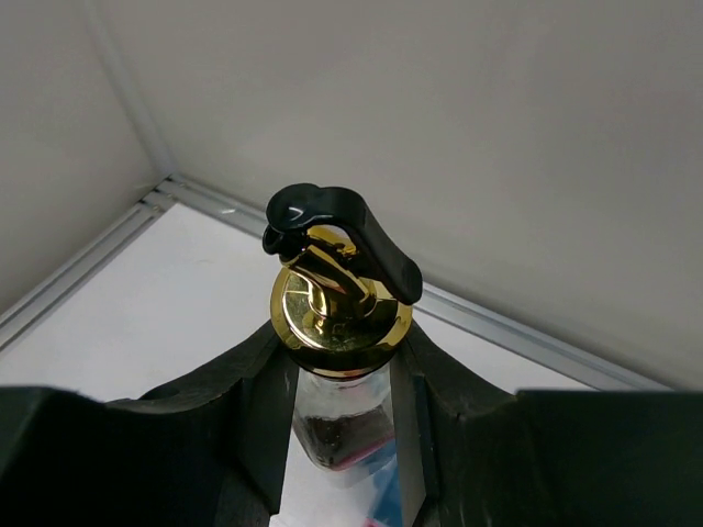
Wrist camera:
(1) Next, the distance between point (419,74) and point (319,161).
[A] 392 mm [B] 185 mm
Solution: B
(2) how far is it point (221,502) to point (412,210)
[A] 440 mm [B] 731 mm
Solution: A
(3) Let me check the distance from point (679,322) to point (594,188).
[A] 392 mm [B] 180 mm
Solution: B
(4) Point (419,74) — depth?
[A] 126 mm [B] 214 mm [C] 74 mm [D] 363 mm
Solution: D
